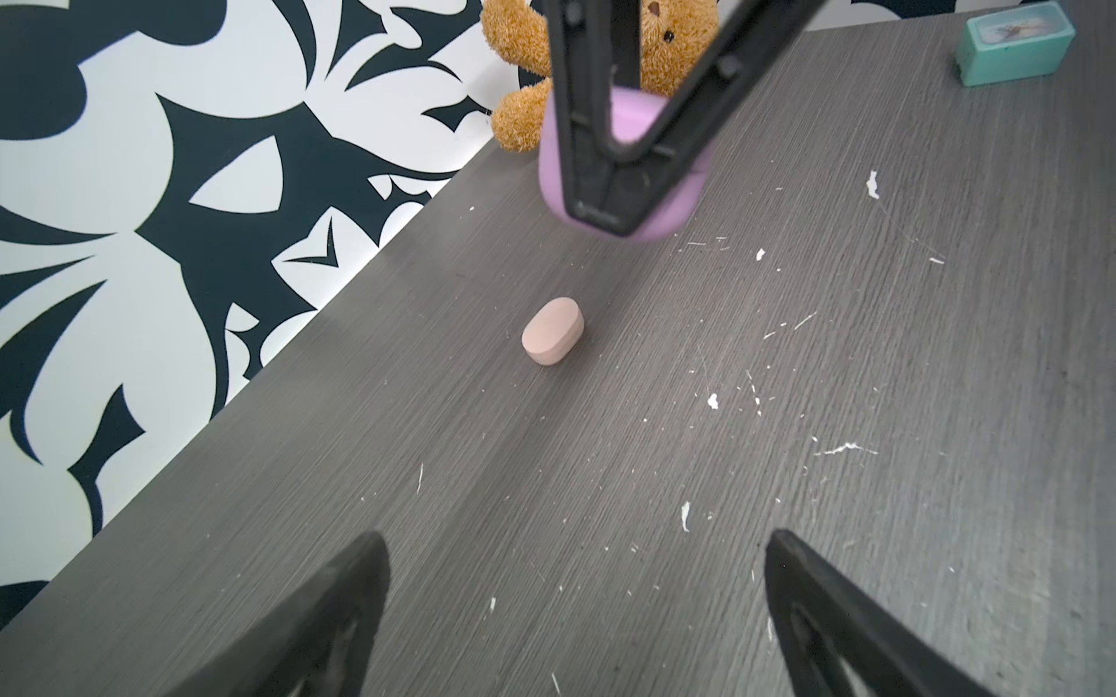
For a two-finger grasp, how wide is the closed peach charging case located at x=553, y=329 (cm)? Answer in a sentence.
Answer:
A grasp on the closed peach charging case located at x=553, y=329 requires a jaw opening of about 6.0 cm.
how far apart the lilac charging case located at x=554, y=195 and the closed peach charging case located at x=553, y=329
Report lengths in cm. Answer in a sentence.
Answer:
The direct distance between the lilac charging case located at x=554, y=195 and the closed peach charging case located at x=553, y=329 works out to 25.0 cm.
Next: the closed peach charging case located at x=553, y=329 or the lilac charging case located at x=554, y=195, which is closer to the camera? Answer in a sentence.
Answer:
In this photo, of the closed peach charging case located at x=553, y=329 and the lilac charging case located at x=554, y=195, the one closer to the camera is the lilac charging case.
